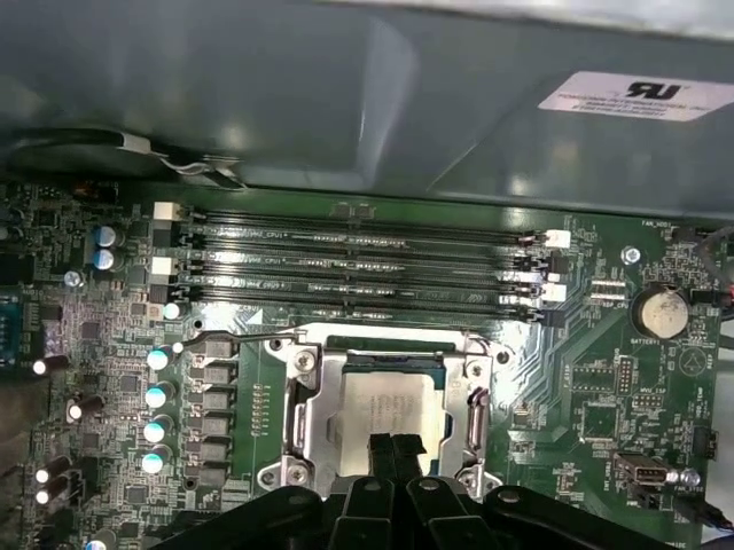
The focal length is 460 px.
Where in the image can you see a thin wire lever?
(247, 336)

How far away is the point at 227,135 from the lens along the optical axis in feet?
0.433

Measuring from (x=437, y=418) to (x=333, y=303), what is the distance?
63mm

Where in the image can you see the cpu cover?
(475, 414)

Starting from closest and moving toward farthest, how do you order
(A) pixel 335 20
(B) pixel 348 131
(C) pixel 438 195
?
1. (A) pixel 335 20
2. (B) pixel 348 131
3. (C) pixel 438 195

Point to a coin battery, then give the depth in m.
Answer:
[661, 311], 0.188 m

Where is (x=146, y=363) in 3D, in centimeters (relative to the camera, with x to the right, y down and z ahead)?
(-8.9, 3.4, 18.4)

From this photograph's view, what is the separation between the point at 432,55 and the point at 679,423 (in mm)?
203

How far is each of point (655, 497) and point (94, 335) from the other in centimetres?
24.0

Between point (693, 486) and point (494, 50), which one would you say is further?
point (693, 486)

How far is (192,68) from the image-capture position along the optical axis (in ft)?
0.285

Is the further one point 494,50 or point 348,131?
point 348,131

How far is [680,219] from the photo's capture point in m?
0.190

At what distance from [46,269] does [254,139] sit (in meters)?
0.113

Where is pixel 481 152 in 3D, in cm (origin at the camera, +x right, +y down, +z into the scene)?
(3.1, -3.4, 12.1)

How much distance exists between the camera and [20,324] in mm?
179

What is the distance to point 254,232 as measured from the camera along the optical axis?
0.183 meters

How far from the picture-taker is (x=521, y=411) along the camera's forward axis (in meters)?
0.192

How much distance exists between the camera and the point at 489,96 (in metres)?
0.083

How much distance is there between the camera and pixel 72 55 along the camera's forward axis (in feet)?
0.282
